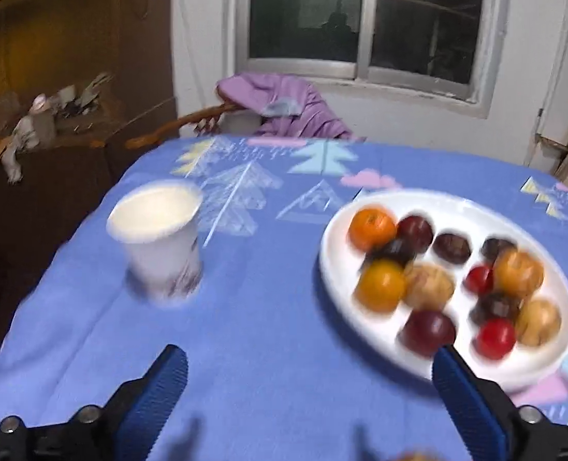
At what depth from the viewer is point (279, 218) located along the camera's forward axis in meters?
0.37

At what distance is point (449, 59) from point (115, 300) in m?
1.55

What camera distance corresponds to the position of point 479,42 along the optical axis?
1.07 metres

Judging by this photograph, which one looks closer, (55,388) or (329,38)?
(55,388)

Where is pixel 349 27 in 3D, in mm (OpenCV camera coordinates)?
(266, -904, 1178)

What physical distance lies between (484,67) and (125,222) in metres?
1.56

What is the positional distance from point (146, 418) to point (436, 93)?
1555mm

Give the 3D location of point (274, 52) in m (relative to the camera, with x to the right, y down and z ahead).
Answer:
(-0.059, -0.821, 1.303)

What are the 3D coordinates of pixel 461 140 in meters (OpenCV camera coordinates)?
(0.796, -0.431, 1.258)

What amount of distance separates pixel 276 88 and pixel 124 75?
0.53 m

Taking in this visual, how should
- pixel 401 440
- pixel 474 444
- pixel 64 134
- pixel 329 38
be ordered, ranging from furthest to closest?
pixel 329 38
pixel 64 134
pixel 401 440
pixel 474 444

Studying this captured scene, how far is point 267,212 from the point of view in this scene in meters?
0.38

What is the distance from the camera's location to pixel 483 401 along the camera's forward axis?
0.212 feet

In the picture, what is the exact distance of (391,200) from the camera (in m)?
0.34

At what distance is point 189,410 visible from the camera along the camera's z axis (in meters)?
0.18

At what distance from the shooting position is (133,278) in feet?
0.92

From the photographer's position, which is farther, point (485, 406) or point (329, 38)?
point (329, 38)

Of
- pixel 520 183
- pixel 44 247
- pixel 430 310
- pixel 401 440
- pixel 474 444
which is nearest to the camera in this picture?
pixel 474 444

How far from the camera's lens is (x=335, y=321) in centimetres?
24.7

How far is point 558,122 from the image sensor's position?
3.416 feet

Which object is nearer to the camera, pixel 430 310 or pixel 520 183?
pixel 430 310

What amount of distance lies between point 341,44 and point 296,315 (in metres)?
1.35

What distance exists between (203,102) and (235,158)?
0.98 metres
